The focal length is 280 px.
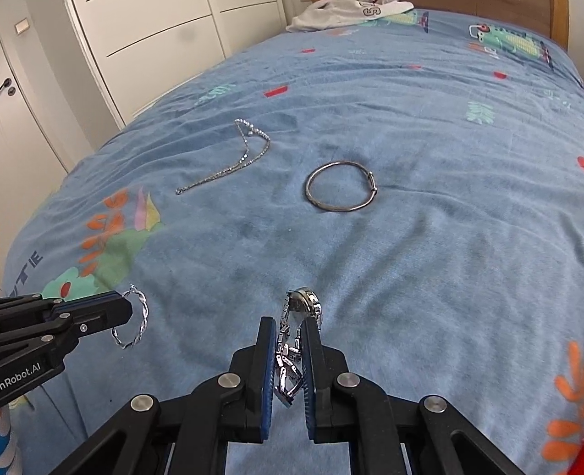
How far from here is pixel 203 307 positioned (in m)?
0.214

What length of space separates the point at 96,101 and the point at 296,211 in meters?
1.180

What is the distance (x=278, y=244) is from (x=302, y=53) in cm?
68.6

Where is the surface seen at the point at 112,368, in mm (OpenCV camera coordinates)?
(-154, 110, 187)

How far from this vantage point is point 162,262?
25.2 cm

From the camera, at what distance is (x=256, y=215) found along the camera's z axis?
26.3cm

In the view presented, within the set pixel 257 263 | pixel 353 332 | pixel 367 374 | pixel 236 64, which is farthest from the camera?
pixel 236 64

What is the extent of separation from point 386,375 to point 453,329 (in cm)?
5.3

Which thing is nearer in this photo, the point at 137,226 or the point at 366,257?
the point at 366,257

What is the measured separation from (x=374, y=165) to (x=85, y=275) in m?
0.355

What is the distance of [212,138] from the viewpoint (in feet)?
1.253

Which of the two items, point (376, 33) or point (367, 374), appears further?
point (376, 33)

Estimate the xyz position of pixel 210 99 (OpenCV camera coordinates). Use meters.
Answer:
(-0.168, -0.287, 0.521)

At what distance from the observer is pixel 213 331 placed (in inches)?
7.81

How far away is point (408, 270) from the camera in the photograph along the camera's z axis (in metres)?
0.190

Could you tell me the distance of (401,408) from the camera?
65 mm

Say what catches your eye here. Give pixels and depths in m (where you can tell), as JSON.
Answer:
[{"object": "silver watch", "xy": [305, 301], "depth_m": 0.139}, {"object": "hoop", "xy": [140, 325]}]

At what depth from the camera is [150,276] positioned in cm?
24.5
